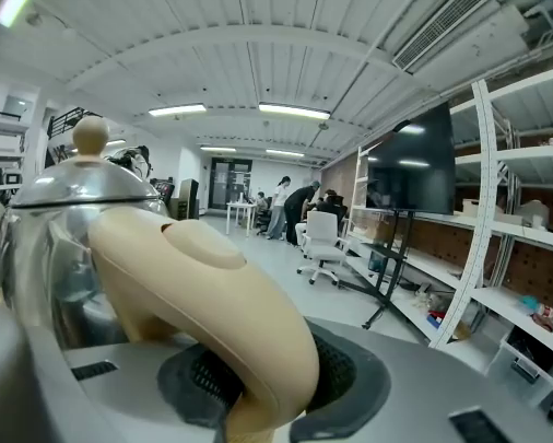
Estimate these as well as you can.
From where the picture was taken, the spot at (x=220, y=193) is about 534 cm away.
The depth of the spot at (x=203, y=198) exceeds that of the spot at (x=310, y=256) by 360 cm.
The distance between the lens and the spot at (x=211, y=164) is 533 cm.
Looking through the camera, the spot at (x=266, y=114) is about 336 cm away.
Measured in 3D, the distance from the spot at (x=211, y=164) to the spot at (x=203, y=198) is 120 cm.
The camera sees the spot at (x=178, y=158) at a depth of 432 cm.
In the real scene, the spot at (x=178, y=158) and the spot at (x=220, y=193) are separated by 170 cm, point to point.
